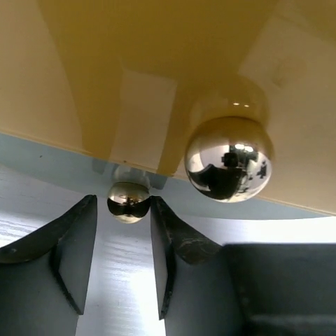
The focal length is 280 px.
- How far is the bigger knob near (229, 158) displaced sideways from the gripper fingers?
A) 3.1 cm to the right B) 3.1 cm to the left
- A
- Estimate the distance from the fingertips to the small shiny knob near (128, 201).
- 1.7 cm
